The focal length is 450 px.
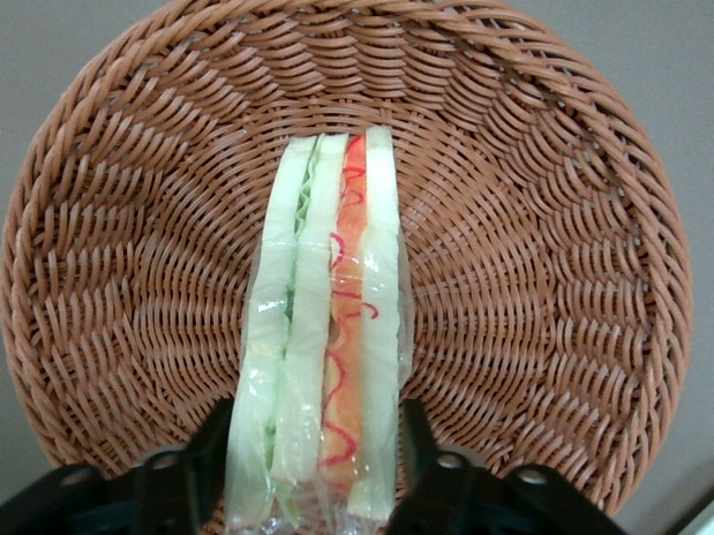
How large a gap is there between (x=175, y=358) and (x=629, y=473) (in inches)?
8.85

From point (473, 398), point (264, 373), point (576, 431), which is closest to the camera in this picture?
point (264, 373)

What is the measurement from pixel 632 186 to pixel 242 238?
0.563ft

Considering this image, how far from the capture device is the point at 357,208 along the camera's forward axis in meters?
0.165

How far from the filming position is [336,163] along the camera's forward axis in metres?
0.180

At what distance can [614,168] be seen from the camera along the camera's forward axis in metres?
0.169

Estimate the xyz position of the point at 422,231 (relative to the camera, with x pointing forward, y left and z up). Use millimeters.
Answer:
(219, -32, 18)

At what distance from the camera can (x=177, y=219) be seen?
0.746 feet

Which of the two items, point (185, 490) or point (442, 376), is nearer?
point (185, 490)

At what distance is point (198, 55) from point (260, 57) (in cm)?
2.4

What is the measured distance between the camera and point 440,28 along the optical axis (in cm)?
16.6

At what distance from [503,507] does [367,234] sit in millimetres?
93

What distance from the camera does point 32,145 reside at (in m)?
0.181

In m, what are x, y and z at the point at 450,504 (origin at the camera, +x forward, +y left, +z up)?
(0.092, -0.019, -0.049)

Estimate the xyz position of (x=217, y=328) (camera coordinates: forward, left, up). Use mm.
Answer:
(236, 74, -32)

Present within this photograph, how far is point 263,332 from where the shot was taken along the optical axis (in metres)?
0.140

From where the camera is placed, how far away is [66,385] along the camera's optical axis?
0.213m

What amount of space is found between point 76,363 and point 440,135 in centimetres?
20.8

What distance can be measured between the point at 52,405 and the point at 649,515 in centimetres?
32.5

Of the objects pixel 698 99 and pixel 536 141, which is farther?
pixel 698 99

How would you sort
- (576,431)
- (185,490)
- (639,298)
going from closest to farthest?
(185,490) < (639,298) < (576,431)

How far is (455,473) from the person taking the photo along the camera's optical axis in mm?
108

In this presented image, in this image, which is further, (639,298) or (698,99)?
(698,99)
